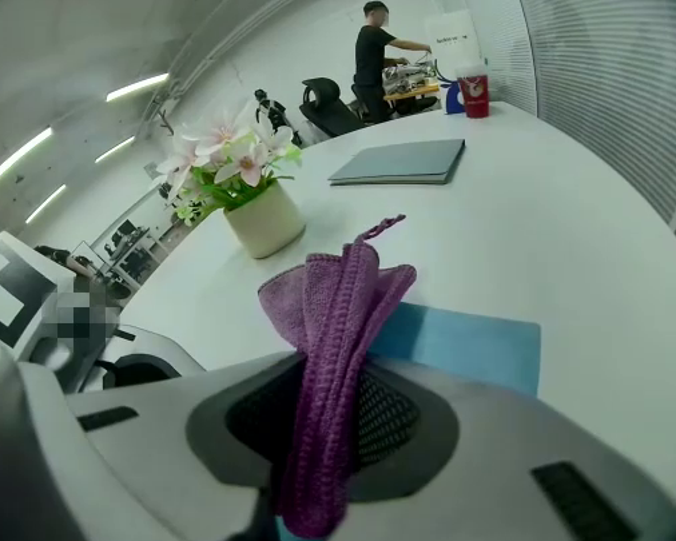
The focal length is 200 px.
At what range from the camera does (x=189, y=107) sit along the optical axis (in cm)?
352.3

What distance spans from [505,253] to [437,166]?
0.545 ft

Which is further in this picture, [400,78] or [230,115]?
[400,78]

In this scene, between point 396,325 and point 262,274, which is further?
point 262,274

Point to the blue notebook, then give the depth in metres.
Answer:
(473, 349), 0.100 metres

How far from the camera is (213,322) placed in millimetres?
220

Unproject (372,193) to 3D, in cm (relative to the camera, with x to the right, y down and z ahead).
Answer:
(5.2, -11.5, 28.7)

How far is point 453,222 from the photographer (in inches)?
7.30

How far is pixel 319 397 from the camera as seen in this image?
0.087 meters

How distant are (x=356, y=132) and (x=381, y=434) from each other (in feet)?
2.621

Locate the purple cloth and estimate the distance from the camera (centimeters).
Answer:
(337, 301), 10.3 centimeters

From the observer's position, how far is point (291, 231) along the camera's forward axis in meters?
0.269

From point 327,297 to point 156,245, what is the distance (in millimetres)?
5429

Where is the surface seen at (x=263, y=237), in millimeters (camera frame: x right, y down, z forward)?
(-99, -44, 255)

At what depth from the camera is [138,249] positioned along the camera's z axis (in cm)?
326.1

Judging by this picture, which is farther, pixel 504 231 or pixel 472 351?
pixel 504 231

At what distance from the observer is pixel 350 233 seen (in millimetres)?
237

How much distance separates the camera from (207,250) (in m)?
0.398

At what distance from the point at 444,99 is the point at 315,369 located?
722 mm
